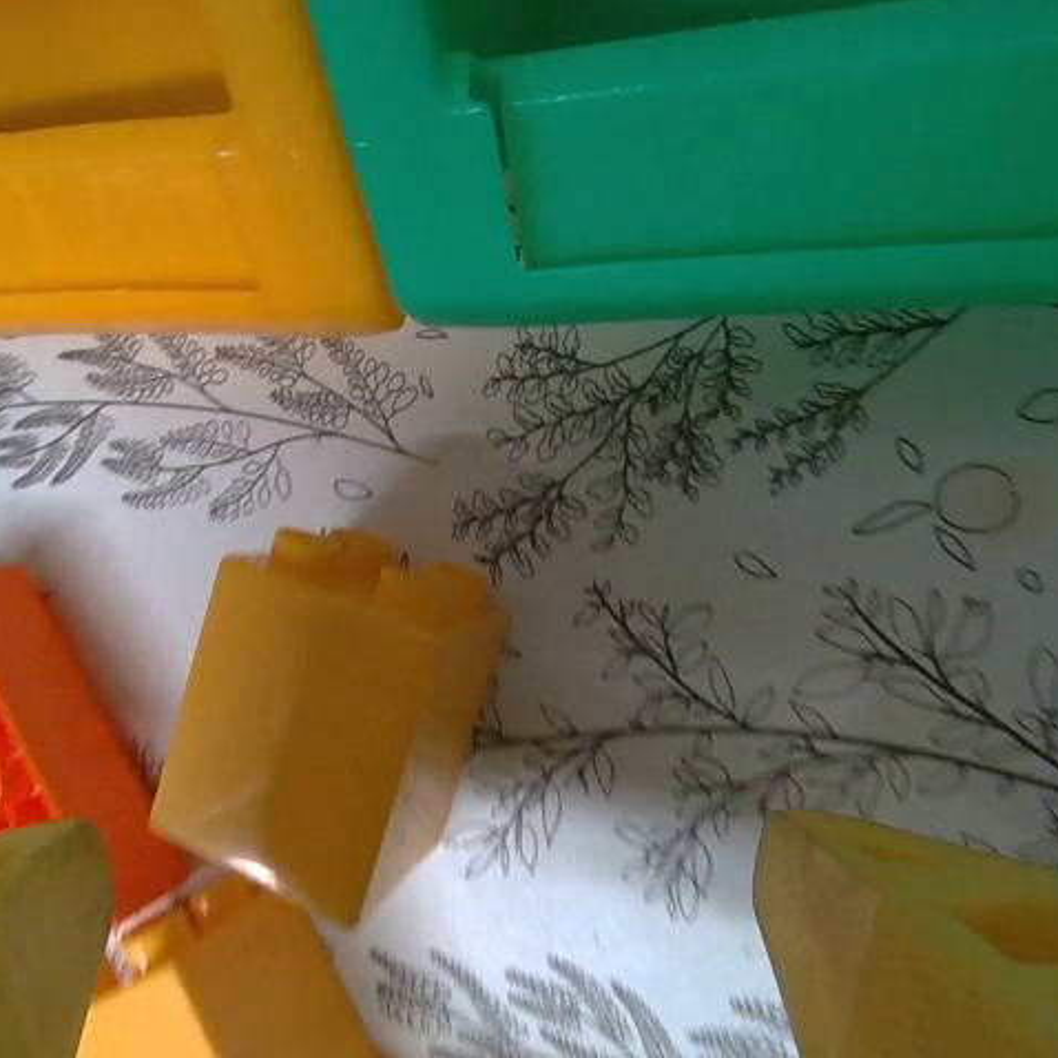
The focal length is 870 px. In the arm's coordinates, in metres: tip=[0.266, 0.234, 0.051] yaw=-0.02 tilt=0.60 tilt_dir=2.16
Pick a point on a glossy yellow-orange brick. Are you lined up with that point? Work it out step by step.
Glossy yellow-orange brick: at (328, 729)
Where the gripper would land if it went straight down: (524, 774)
Gap right in the image ≈ -0.015 m
Gap up in the image ≈ 0.012 m
Image right, in the arm's axes = (cos(yaw), sin(yaw)) = (cos(-0.02), sin(-0.02)) = (1.000, -0.020)
Image up, in the arm's axes = (-sin(yaw), cos(yaw)) = (0.020, 1.000)
Move = gap right * image right + gap up * image up = -0.015 * (1.000, -0.020) + 0.012 * (0.020, 1.000) = (-0.015, 0.012) m
Goal = tip + move = (0.266, 0.234) + (-0.015, 0.012) = (0.251, 0.246) m
Distance to move = sqrt((-0.015)^2 + 0.012^2) = 0.019 m
Lined up (within 0.02 m)? 0.019 < 0.02, so yes
